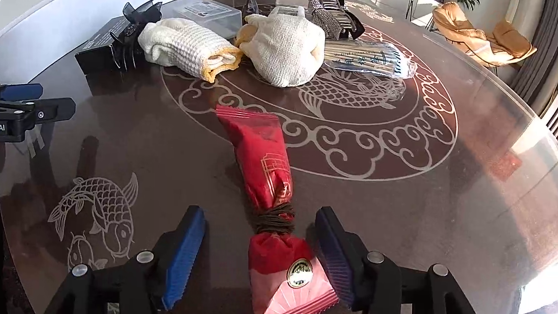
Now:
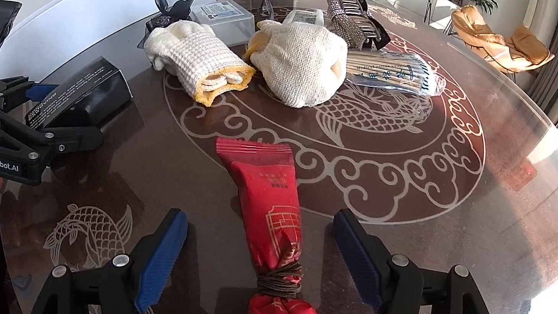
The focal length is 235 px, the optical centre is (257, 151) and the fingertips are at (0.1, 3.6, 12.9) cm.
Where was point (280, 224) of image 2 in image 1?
[273, 166]
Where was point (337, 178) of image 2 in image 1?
[319, 143]
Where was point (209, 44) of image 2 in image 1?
[205, 32]
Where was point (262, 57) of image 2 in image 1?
[250, 45]
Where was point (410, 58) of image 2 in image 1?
[383, 46]
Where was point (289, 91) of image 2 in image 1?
[275, 72]
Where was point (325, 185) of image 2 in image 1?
[309, 149]
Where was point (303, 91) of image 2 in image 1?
[287, 72]
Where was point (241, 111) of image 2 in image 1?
[233, 91]
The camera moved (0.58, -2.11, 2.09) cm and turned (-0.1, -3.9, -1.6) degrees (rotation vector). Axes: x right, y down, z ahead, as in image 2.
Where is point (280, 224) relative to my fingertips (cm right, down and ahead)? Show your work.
In image 1: (273, 166)
Lens distortion: small
With the camera's turn undone = (273, 166) rotated by (0.1, 3.9, 1.6) degrees = (289, 166)
Parallax in y = 166 - 224 = -58 px
Pixels from centre = 166 - 151 = 15 px
Depth = (focal length * move down - pixels from centre * move ahead) / parallax = (235 * (-2.11) - 15 * 2.09) / (-58) = (-495.85 - 31.35) / (-58) = -527.2 / (-58) = 9.1 cm
Right of the camera = (x - centre x) * depth / focal length = (280 - 257) * 9.1 / 235 = 0.9 cm
Down from the camera = (y - centre y) * depth / focal length = (224 - 151) * 9.1 / 235 = 2.8 cm
Offset = (right, down, depth) - fingertips = (0.9, 2.8, 9.1) - (0.1, 3.6, 12.9) = (0.8, -0.8, -3.8) cm
Is that point where the fingertips would close? maybe
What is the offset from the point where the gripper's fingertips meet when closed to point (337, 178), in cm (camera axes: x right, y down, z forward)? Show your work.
In image 1: (319, 143)
Lens distortion: small
With the camera's turn undone = (319, 143) rotated by (0.1, 3.9, 1.6) degrees = (337, 144)
Parallax in y = 144 - 178 = -34 px
Pixels from centre = 144 - 151 = -7 px
Depth = (focal length * move down - pixels from centre * move ahead) / parallax = (235 * (-2.11) - (-7) * 2.09) / (-34) = (-495.85 - (-14.63)) / (-34) = -481.22 / (-34) = 14.2 cm
Right of the camera ≈ 5.0 cm
Down from the camera ≈ 1.7 cm
Offset = (right, down, depth) - fingertips = (5.0, 1.7, 14.2) - (0.1, 3.6, 12.9) = (4.9, -1.9, 1.3) cm
Is that point where the fingertips would close? no
